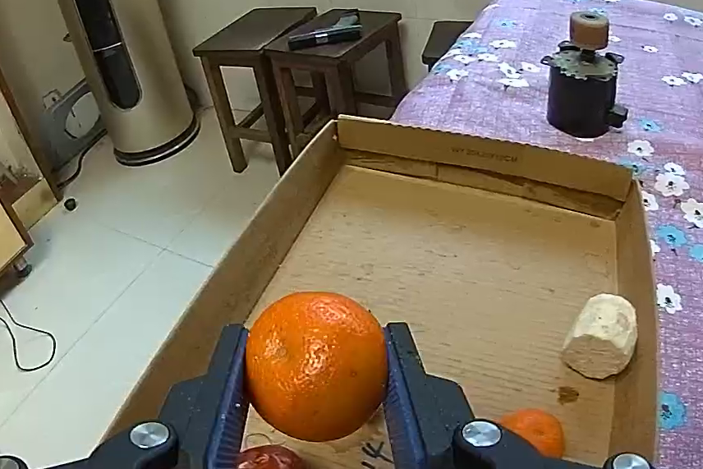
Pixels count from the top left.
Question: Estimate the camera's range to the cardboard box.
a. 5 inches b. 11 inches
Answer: b.

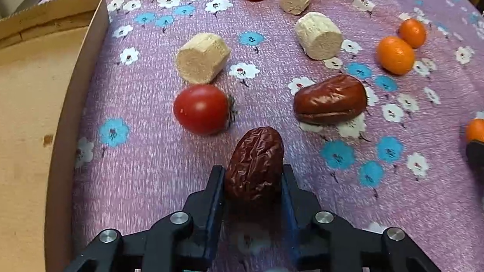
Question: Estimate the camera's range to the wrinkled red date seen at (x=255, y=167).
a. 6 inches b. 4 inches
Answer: b.

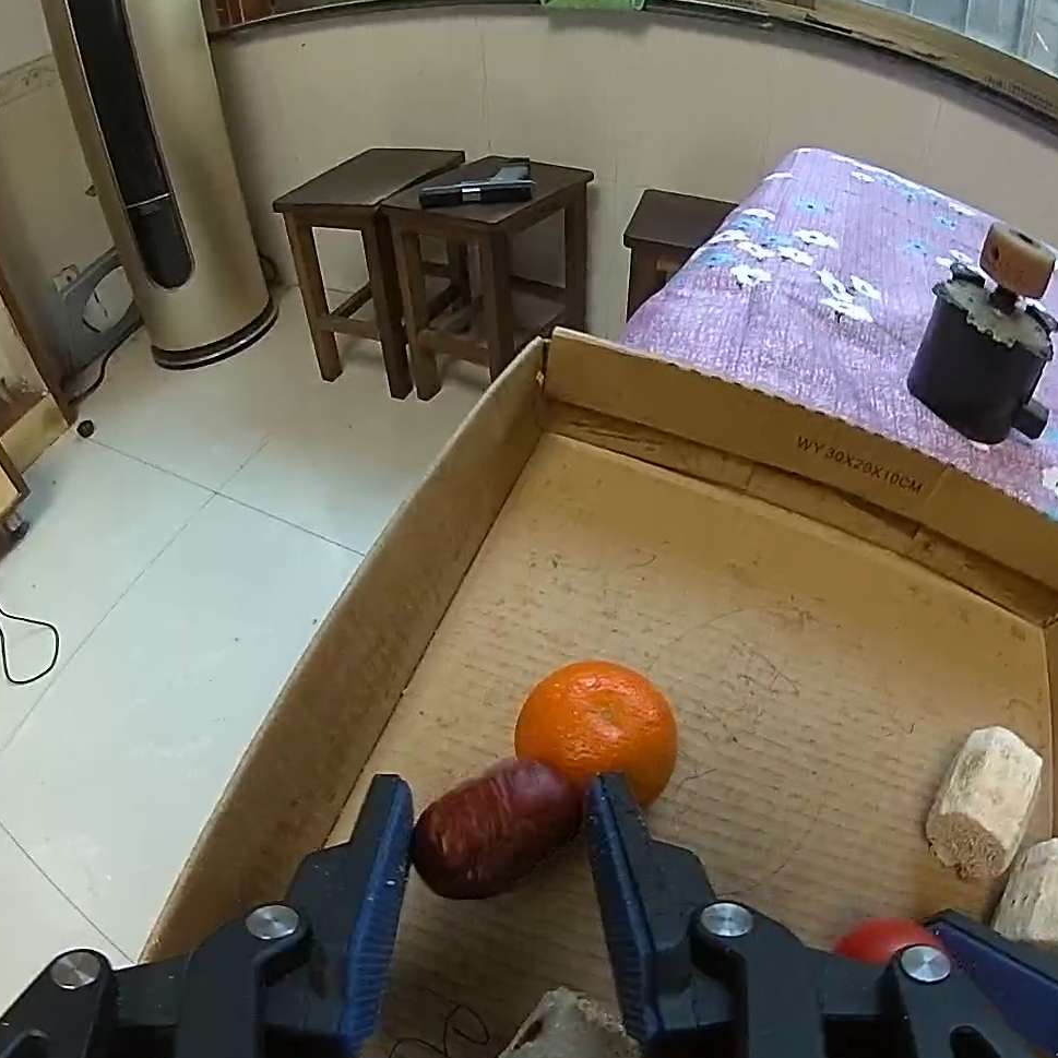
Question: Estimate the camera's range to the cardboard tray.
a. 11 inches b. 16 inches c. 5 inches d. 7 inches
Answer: d.

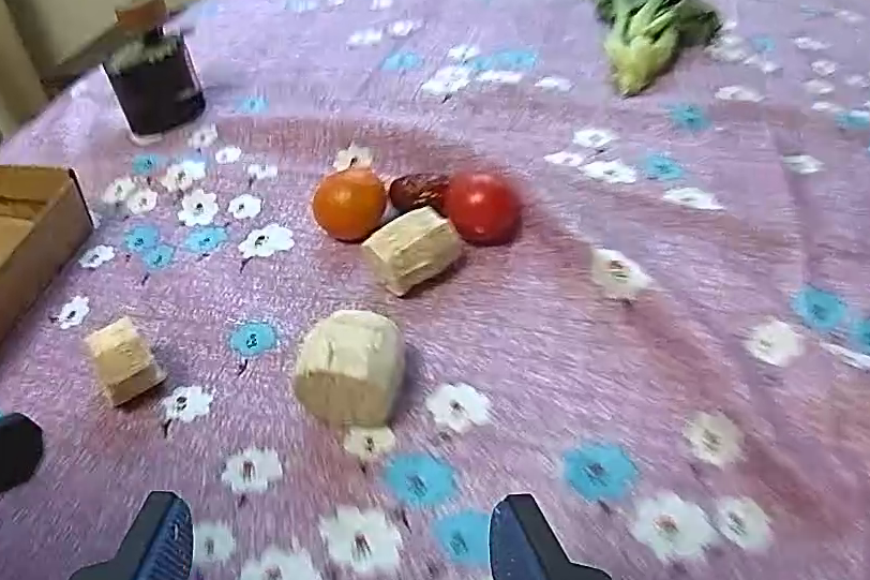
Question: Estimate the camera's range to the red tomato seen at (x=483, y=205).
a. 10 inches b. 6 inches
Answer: a.

